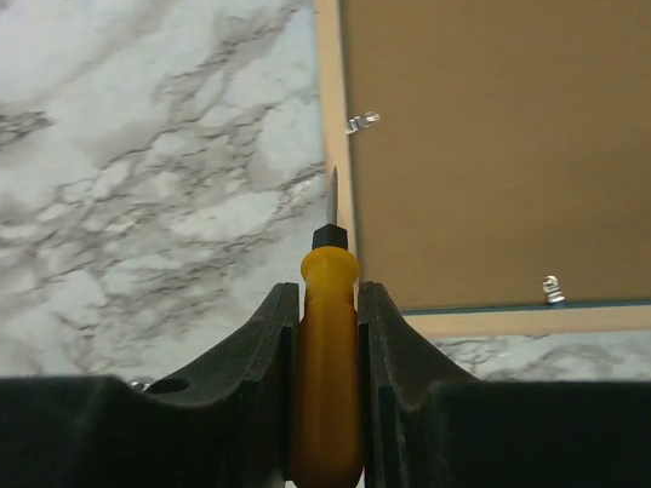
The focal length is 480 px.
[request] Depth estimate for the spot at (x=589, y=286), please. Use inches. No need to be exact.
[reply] About 11 in
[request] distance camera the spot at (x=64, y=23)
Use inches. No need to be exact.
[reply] About 12 in
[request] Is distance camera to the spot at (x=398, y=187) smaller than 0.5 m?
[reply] Yes
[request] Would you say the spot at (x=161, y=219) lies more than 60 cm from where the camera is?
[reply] No
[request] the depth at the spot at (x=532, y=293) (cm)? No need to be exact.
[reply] About 28 cm
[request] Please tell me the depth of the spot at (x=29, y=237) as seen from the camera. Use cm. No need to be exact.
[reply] About 34 cm
